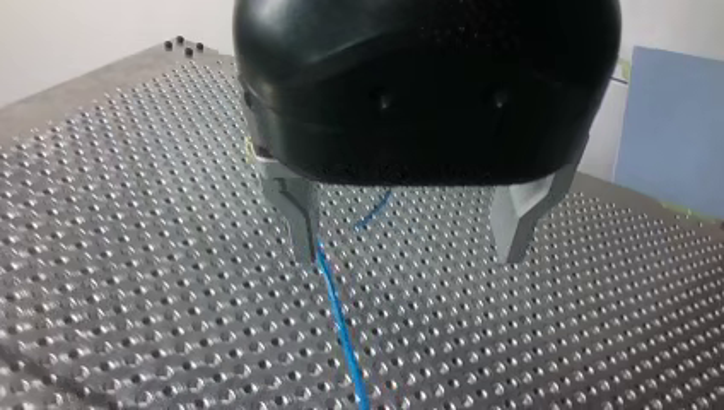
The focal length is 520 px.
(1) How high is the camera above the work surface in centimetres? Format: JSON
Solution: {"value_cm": 27.3}
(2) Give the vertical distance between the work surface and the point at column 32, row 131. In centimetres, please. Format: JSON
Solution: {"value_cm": 0.0}
